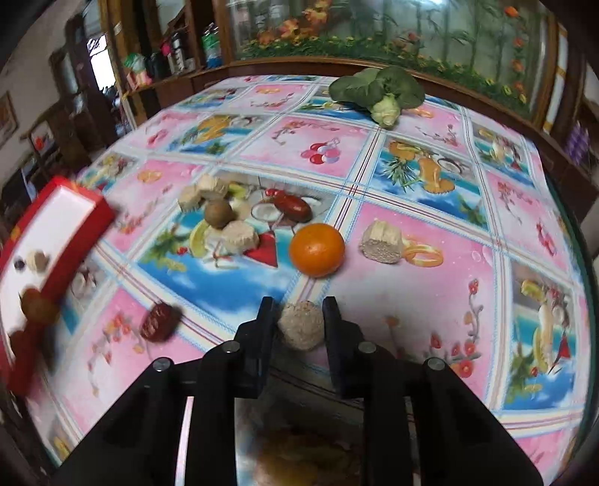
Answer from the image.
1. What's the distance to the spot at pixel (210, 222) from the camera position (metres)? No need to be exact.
Approx. 0.16 metres.
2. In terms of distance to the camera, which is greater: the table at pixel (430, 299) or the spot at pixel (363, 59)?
The spot at pixel (363, 59).
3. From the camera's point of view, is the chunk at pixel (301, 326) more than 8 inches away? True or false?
False.
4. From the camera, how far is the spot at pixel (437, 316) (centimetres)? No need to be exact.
Approx. 12 centimetres.
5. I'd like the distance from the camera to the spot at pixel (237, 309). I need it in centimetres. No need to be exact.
Approx. 13 centimetres.
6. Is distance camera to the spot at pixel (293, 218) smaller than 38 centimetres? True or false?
True.
